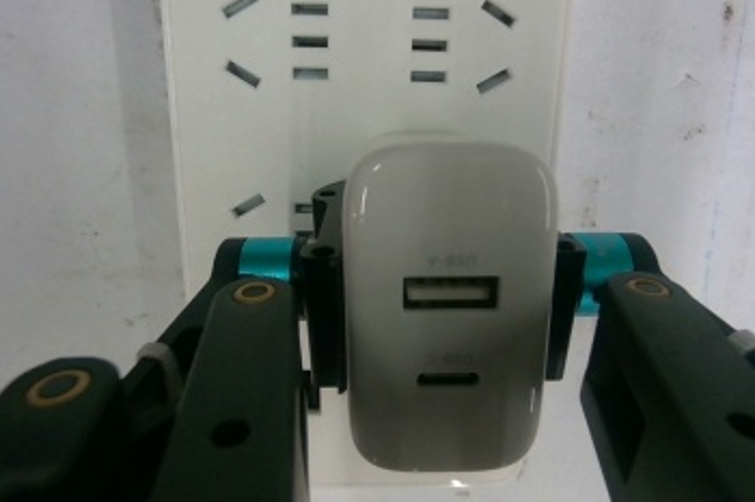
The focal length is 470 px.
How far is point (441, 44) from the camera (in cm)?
9.8
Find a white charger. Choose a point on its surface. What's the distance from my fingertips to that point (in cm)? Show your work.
Where the fingertips would meet: pixel (422, 279), depth ≈ 11.2 cm
White charger: pixel (451, 199), depth ≈ 7.7 cm
Forward = object depth - fingertip depth = 7.7 - 11.2 = -3.5 cm
Right of the fingertips ≈ 0.2 cm
Down from the fingertips ≈ -1.6 cm
Distance = √(forward² + right² + down²) = √((-3.5)² + 0.2² + (-1.6)²) = 3.9 cm
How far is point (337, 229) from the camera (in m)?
0.090
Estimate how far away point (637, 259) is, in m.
0.091
